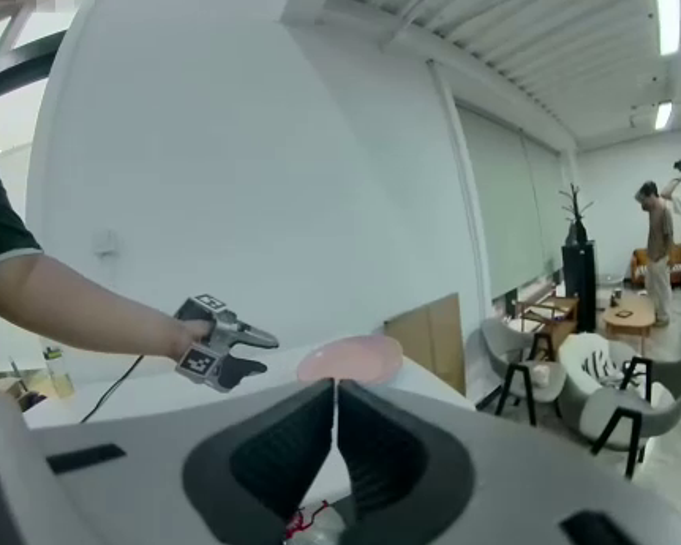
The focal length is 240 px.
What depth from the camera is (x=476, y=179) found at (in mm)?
1742

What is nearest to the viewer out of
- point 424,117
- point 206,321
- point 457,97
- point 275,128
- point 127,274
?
point 206,321

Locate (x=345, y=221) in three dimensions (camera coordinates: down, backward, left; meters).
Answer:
(-0.226, -1.048, -0.021)

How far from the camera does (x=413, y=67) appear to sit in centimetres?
128.3

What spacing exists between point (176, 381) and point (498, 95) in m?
3.088

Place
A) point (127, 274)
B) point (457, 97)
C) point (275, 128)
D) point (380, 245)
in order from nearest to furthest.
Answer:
point (127, 274), point (275, 128), point (380, 245), point (457, 97)

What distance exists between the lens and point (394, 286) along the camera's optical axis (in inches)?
45.60

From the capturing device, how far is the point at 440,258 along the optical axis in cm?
130.8

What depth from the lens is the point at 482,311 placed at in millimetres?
1464

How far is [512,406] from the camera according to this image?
1.562 metres

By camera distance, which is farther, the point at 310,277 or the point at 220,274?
the point at 310,277

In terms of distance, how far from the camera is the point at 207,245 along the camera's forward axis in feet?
2.659

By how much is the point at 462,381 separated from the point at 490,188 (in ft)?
5.267

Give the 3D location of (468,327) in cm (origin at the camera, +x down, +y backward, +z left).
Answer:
(36.0, -141.0, -81.7)

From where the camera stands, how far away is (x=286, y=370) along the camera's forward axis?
66.1 centimetres

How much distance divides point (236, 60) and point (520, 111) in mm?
2827

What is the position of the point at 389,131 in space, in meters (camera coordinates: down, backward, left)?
(-0.767, -1.168, -0.269)

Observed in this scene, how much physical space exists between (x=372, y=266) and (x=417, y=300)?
33.7cm

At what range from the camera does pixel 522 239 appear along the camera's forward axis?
2064 mm

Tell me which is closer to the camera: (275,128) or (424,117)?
(275,128)

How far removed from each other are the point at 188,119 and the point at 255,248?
0.605 m

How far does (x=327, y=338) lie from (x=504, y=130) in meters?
2.810
